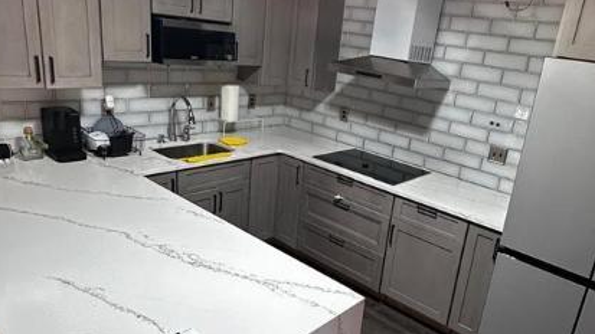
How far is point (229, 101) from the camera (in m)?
3.365
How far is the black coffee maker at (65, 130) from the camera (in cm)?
252.3
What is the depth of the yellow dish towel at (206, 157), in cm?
303.2
